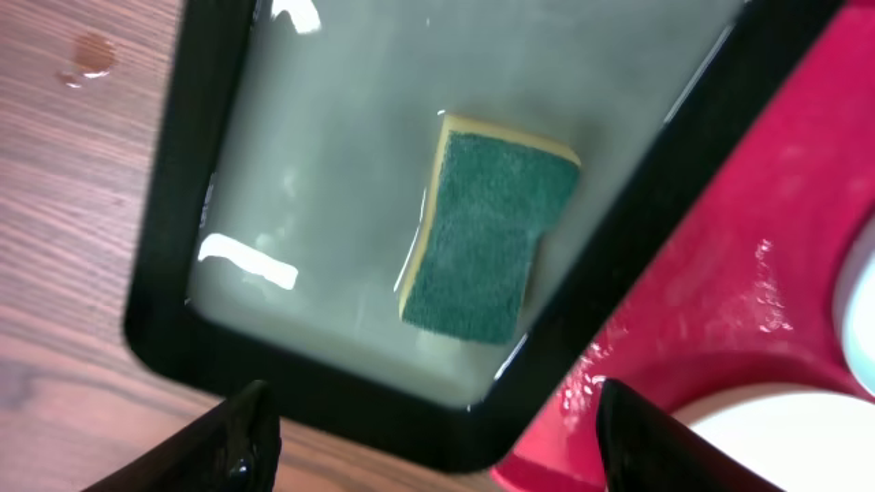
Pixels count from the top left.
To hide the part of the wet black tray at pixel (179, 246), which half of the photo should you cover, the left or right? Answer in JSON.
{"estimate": "left"}
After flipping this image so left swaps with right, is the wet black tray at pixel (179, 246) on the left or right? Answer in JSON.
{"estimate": "right"}
